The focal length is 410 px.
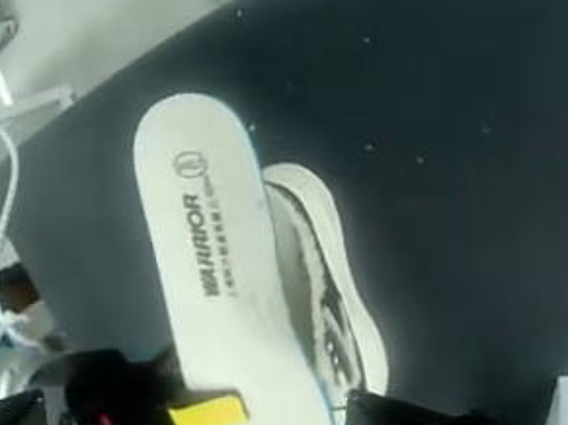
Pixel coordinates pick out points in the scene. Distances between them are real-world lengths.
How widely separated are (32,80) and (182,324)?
173.8 cm

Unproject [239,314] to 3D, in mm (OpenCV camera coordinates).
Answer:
(-21, 49, 192)

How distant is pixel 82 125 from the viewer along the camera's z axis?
414mm

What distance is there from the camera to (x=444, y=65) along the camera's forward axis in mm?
248

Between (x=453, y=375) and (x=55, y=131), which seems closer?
(x=453, y=375)

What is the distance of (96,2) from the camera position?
3.827 ft

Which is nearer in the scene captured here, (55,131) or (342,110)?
(342,110)

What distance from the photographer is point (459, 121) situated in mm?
260

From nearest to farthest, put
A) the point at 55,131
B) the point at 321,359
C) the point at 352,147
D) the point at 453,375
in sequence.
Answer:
the point at 321,359 → the point at 352,147 → the point at 453,375 → the point at 55,131

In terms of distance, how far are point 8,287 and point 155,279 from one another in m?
0.971

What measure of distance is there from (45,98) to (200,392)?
1472 mm

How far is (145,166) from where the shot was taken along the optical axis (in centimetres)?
18.6

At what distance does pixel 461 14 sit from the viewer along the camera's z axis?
0.227 metres

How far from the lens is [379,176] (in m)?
0.303

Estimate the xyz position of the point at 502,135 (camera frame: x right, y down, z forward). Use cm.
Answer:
(15.1, -5.4, 24.9)

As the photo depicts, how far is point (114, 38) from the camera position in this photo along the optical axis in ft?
3.943

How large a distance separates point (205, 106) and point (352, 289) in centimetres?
23.2

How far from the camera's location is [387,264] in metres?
0.331

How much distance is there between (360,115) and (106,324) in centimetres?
50.5

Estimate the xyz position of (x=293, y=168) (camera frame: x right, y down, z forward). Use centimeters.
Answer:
(0.8, -3.4, 32.4)

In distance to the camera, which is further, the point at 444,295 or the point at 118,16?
the point at 118,16

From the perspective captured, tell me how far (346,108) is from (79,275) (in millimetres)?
470

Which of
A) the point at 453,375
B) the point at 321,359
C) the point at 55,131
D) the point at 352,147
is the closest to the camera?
the point at 321,359
